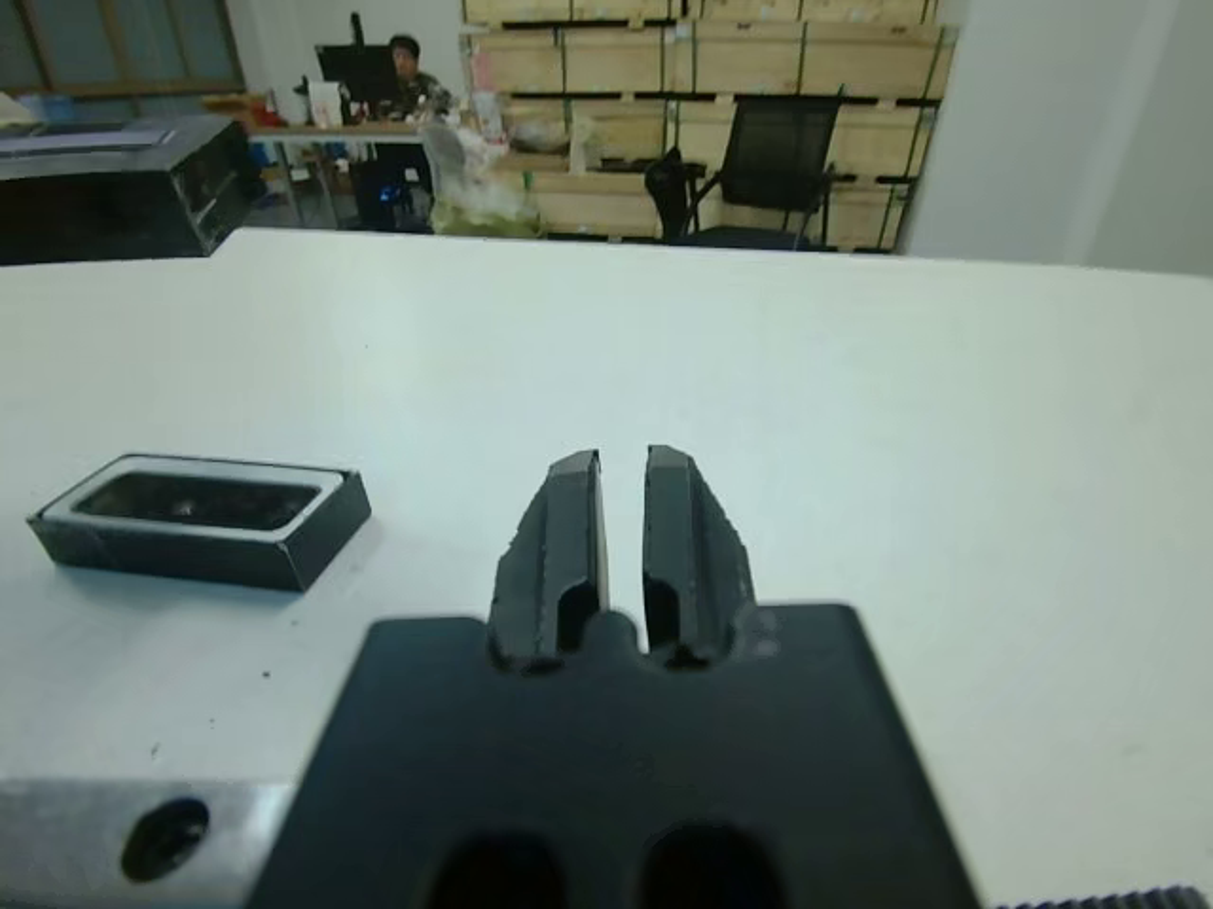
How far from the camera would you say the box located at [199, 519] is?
7.8in
